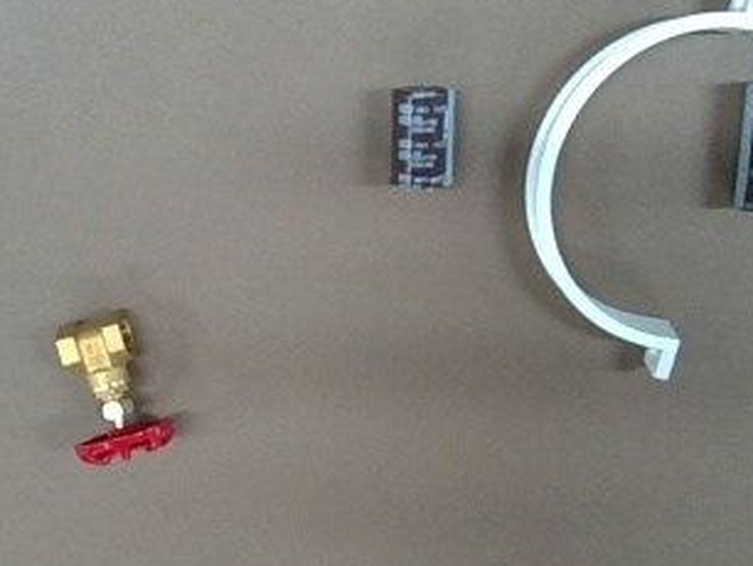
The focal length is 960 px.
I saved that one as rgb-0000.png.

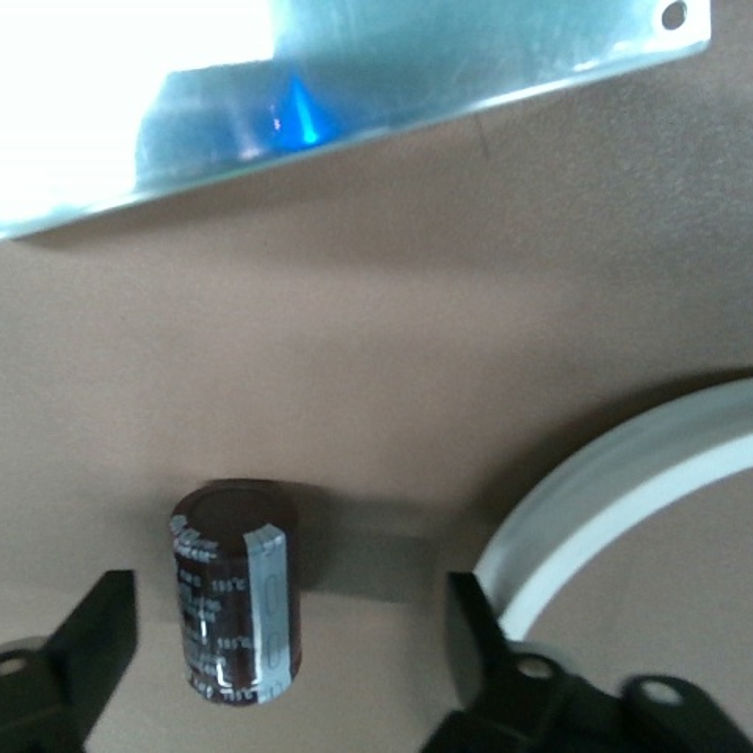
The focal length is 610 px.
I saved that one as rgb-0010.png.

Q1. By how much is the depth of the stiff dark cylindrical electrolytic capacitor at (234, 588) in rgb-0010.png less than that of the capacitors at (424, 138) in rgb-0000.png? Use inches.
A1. 13 inches

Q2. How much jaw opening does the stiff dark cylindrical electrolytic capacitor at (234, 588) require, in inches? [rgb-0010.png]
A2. 1 inch

